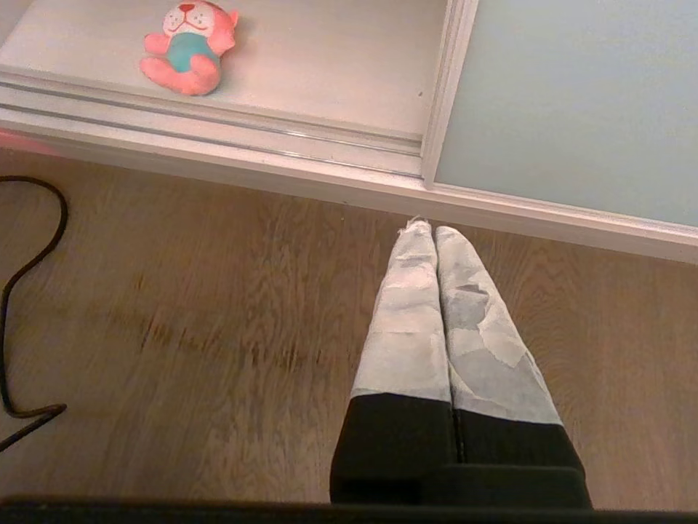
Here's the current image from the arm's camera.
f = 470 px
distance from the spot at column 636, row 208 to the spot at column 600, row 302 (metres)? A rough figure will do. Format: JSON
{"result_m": 0.17}
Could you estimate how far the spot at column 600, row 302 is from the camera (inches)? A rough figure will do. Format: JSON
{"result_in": 30}
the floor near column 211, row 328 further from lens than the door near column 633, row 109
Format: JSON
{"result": true}
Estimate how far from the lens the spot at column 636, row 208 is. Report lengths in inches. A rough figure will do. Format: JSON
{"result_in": 27}
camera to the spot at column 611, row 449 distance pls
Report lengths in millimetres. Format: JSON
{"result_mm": 667}
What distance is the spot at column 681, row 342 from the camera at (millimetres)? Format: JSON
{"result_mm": 728}
